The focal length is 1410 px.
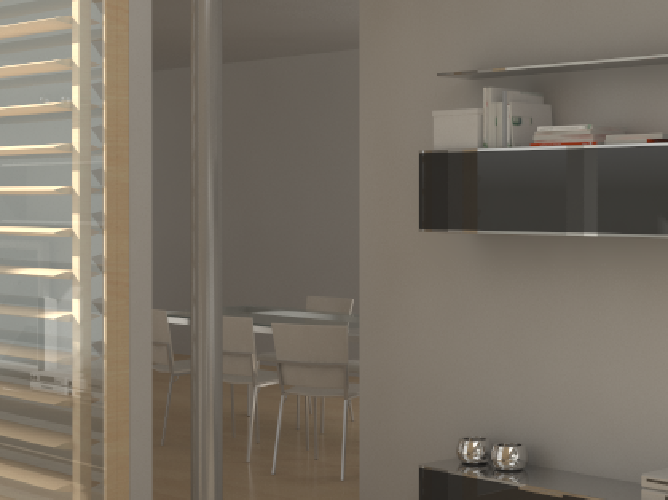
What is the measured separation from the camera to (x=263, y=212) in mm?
12527

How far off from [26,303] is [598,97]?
7.08 feet

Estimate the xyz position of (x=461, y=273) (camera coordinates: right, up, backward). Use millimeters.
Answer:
(510, -92, -5628)

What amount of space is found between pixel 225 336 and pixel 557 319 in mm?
3160

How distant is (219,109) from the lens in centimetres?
540

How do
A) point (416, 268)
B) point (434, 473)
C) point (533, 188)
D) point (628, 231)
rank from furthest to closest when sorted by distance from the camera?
point (416, 268), point (434, 473), point (533, 188), point (628, 231)

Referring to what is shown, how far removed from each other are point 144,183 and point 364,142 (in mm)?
1149

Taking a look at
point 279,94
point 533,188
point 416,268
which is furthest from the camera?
point 279,94

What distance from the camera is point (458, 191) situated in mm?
5221

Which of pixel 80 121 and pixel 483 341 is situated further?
pixel 483 341

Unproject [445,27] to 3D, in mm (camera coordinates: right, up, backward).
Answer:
(450, 896, -5654)

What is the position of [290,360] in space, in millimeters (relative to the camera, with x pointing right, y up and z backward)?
(-226, -589, -7576)

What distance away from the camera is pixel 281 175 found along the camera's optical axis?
12.3m

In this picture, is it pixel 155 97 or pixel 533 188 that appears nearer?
pixel 533 188

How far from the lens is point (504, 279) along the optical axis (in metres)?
5.46

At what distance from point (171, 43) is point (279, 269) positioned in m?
2.28

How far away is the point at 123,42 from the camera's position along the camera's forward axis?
5.18m

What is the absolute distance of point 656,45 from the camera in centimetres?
491

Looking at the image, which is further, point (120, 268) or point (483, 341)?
point (483, 341)

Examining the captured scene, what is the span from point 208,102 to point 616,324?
1736mm

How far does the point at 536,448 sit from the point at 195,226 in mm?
1546

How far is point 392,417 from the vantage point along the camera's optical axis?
19.5 feet

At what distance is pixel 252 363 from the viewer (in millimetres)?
7978
